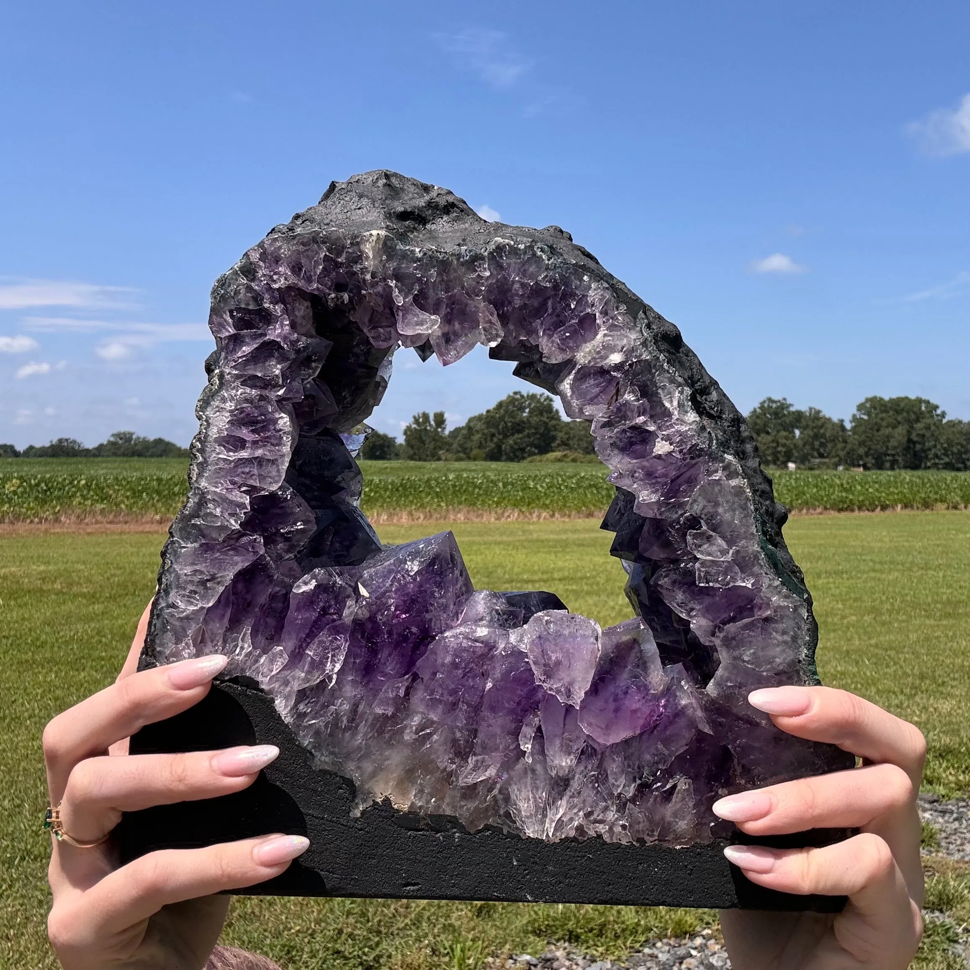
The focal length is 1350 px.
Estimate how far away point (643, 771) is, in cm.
40.9
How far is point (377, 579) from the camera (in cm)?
41.9
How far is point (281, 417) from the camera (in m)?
0.405
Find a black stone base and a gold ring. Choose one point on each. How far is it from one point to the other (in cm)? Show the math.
Black stone base: at (413, 838), depth ≈ 41.4 cm
Gold ring: at (59, 829), depth ≈ 41.0 cm
Gap in the image plane ≈ 10.7 cm
Depth gap = 41.4 − 41.0 = 0.4 cm
Straight-line distance = √(gap in the image plane² + depth gap²) = √(10.7² + 0.4²) = 10.7 cm
